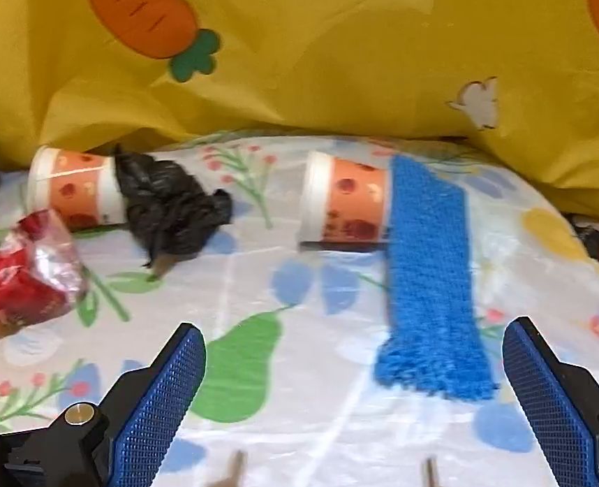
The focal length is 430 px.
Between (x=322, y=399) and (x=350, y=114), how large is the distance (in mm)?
290

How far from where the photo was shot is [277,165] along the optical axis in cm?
40.5

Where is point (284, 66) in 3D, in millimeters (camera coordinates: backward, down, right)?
(-386, -170, -18)

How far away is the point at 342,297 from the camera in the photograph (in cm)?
29.3

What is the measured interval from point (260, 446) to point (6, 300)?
0.186m

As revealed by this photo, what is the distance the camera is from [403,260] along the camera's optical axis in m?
0.265

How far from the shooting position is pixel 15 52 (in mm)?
284

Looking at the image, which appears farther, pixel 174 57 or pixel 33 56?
pixel 174 57

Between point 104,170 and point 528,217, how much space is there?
370 millimetres

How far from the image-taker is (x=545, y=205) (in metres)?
0.378

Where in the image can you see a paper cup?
(343,208)

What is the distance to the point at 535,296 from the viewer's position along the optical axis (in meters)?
0.282

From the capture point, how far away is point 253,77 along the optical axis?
0.415 m

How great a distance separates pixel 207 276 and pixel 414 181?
16.6cm

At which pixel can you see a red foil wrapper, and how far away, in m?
(25, 278), 0.244 m

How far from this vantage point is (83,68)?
1.215ft

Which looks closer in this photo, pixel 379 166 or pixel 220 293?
pixel 220 293

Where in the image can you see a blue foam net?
(430, 281)

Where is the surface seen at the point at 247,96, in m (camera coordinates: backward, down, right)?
(-0.430, -0.154, -0.058)

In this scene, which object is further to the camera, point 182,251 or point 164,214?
point 182,251
